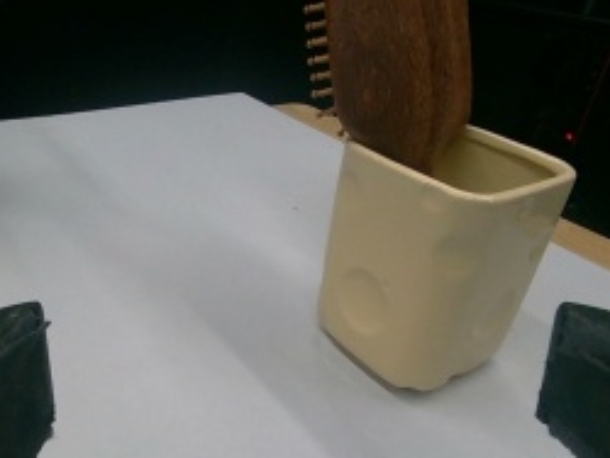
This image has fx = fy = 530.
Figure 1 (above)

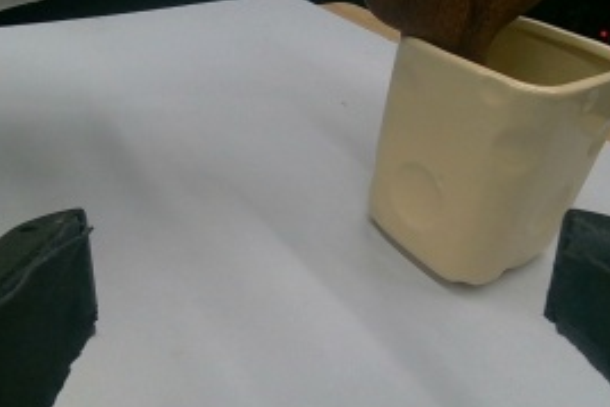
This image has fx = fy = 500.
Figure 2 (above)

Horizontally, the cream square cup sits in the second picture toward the right.
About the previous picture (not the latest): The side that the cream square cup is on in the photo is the right.
